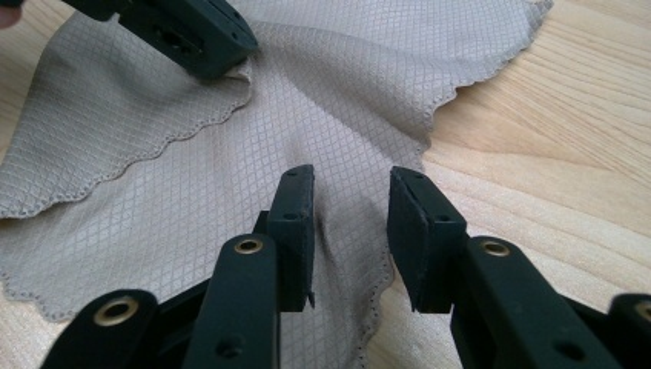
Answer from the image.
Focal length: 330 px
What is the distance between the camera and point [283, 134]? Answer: Its depth is about 12.9 cm.
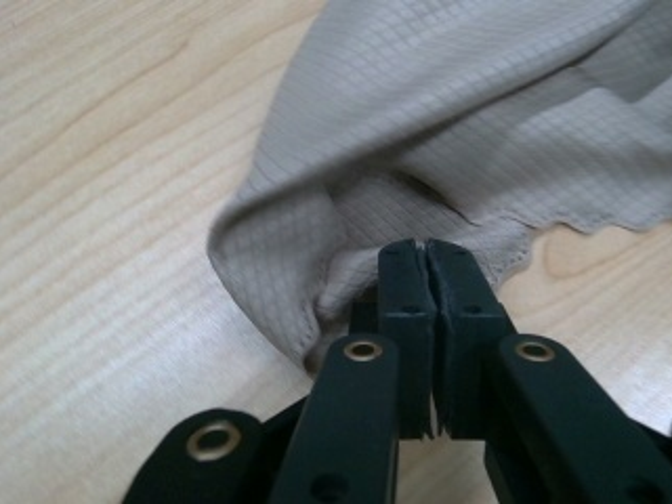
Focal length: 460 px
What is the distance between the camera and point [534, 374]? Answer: Its depth is about 6.1 cm.
